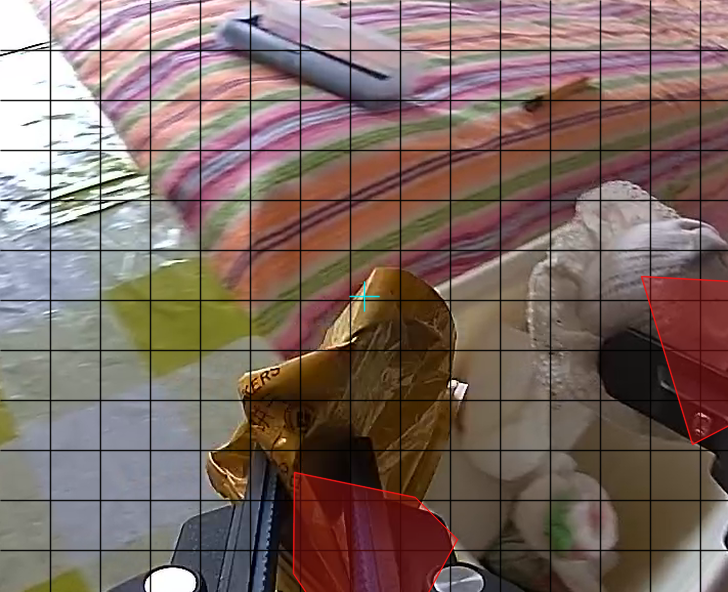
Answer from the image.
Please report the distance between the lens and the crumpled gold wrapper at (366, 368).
11.4 cm, roughly.
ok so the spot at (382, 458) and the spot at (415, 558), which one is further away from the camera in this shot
Looks like the spot at (382, 458).
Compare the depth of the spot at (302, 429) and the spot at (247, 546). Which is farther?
My answer is the spot at (302, 429).
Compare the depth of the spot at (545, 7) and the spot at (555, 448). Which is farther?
Probably the spot at (545, 7).
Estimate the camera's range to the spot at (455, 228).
About 39.3 cm.
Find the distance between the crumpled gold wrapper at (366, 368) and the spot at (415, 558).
Around 4.0 cm.
